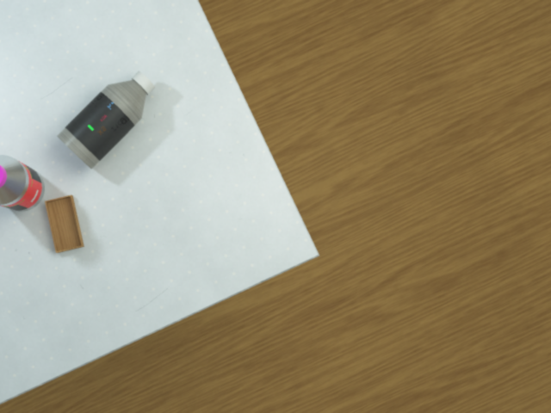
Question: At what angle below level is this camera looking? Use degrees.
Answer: 82 deg.

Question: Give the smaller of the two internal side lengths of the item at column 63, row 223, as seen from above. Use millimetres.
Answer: 32 millimeters.

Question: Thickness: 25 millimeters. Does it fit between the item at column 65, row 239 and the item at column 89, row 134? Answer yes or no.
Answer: Yes.

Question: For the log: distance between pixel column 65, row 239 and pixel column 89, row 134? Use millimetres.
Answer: 145 millimeters.

